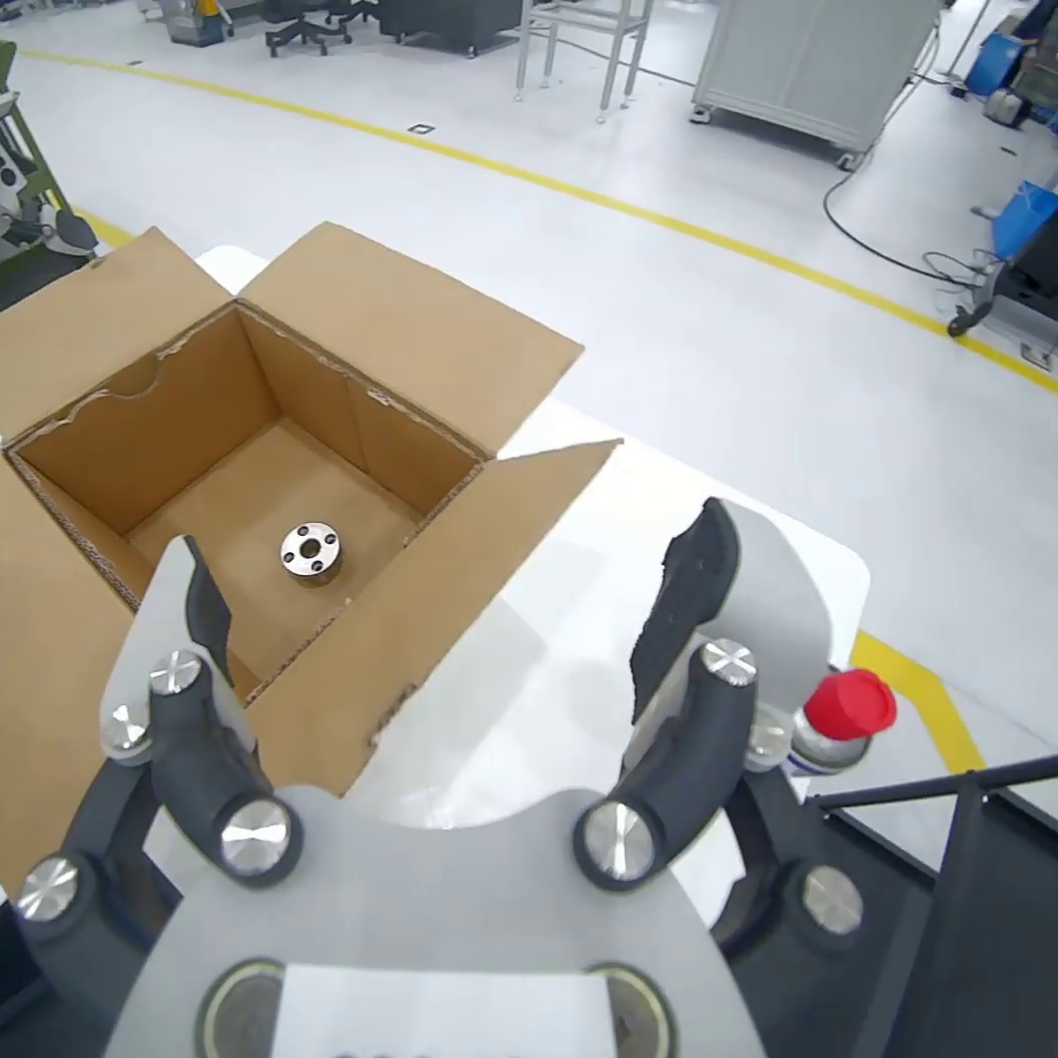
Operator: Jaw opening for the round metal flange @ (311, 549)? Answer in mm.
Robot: 60 mm or so.
